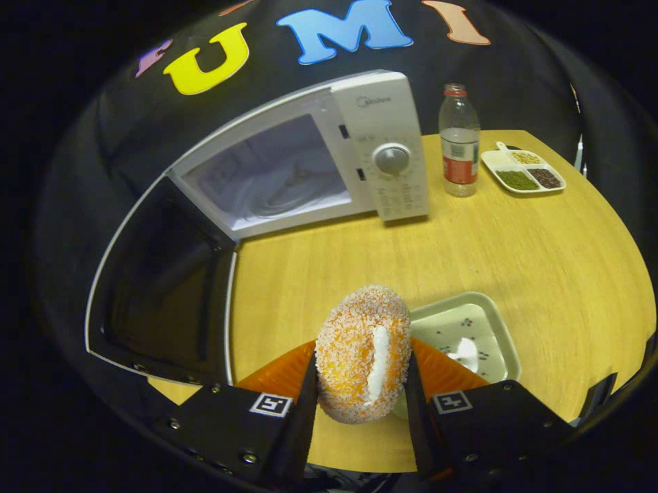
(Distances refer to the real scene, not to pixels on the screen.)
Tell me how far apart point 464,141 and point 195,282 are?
18.89 inches

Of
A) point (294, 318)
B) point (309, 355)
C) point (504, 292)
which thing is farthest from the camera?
point (294, 318)

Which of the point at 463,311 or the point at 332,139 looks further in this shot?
the point at 332,139

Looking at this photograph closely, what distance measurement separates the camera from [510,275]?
210 mm

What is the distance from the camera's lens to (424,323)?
233mm

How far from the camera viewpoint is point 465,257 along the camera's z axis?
0.841 ft

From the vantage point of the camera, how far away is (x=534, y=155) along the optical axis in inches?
10.76

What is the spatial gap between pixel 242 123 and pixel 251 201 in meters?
0.234

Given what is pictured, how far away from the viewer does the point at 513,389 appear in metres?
0.045

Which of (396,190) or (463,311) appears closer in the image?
(463,311)

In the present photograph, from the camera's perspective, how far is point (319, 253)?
1.201 ft

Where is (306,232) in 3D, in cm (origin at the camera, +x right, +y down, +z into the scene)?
(-4.4, -3.0, 41.1)

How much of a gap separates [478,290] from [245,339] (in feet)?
1.173

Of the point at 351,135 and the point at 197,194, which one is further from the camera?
the point at 197,194

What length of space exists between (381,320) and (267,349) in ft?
0.820

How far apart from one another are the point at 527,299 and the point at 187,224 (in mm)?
542

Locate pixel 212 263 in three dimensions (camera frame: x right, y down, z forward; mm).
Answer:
(-223, 34, 377)

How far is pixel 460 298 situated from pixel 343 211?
0.805 feet

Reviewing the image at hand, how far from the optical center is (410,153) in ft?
0.730

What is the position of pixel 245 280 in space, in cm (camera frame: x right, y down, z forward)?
(-16.3, 7.2, 39.7)

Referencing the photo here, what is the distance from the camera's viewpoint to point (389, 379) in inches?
3.58

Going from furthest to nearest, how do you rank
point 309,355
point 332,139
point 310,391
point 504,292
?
point 332,139, point 504,292, point 309,355, point 310,391

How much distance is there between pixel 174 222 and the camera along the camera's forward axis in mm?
310
